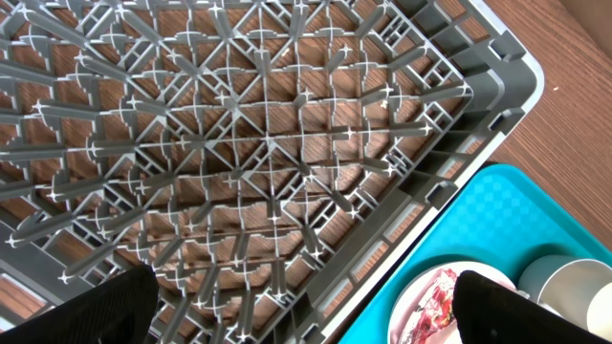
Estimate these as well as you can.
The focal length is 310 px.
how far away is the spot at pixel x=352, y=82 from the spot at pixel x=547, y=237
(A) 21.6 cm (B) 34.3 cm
(B)
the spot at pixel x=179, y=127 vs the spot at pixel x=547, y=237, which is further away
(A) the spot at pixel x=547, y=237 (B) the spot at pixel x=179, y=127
(A)
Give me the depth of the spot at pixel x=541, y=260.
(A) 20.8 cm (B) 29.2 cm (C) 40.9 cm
(C)
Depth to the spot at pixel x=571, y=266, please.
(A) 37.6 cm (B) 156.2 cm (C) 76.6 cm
(A)
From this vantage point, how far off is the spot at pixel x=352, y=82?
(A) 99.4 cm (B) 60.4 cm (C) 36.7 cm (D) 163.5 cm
(C)
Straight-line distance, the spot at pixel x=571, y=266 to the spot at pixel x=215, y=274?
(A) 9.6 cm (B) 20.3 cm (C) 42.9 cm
(C)
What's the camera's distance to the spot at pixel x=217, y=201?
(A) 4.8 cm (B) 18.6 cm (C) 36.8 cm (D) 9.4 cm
(C)
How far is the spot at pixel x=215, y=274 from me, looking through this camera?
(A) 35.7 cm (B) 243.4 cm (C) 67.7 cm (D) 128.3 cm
(A)
